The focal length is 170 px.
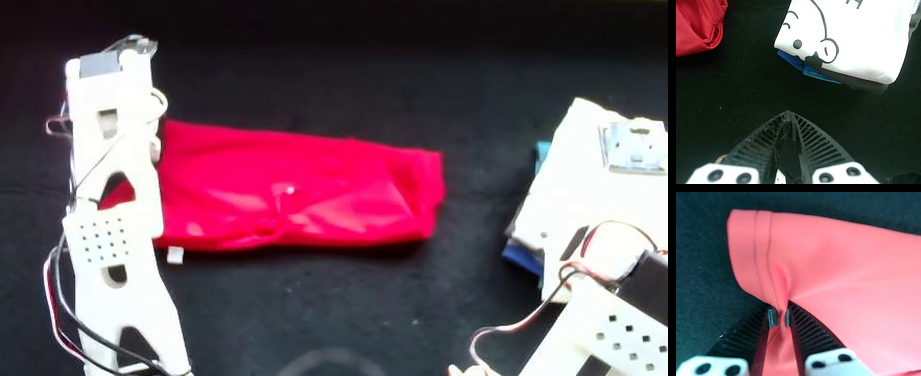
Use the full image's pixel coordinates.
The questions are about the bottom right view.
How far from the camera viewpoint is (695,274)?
0.12 meters

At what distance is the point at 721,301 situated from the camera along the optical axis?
0.13 m

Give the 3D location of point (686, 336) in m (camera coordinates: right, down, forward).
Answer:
(-0.090, 0.046, 0.145)

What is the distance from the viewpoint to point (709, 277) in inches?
4.77

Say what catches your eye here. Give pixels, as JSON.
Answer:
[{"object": "red shirt", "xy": [836, 272]}]

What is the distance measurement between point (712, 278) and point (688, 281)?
0.02 meters

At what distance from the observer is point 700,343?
15.0 centimetres

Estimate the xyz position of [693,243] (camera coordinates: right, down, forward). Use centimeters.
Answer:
(-6.3, -2.4, 11.0)

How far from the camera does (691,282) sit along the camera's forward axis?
12.2 cm

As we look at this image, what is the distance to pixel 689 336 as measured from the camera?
0.14 metres

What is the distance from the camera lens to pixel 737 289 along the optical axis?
128 mm

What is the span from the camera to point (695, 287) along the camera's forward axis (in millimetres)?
124
